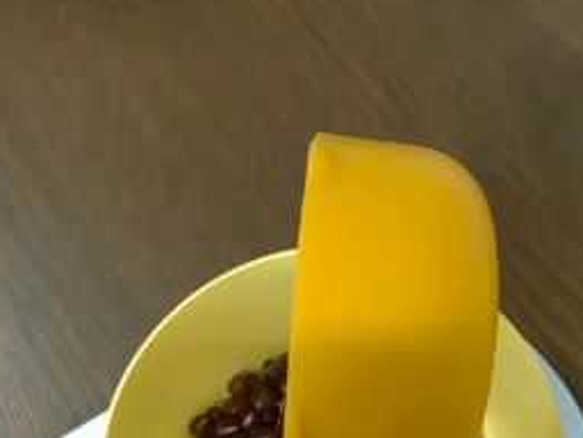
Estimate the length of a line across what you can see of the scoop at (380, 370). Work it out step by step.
Actual size ≈ 3.1 cm
Opposite edges: (289, 362), (491, 380)
Size in the image = sqrt((491 - 289)^2 + (380 - 362)^2) = 203 px
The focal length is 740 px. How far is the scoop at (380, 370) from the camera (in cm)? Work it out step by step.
Distance = focal length * actual size / size in the image = 740 * 3.1 / 203 = 11.3 cm
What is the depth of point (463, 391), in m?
0.110
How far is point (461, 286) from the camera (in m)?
0.110
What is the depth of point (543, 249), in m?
0.297
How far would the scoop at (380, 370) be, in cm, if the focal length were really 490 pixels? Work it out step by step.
Distance = focal length * actual size / size in the image = 490 * 3.1 / 203 = 7.5 cm
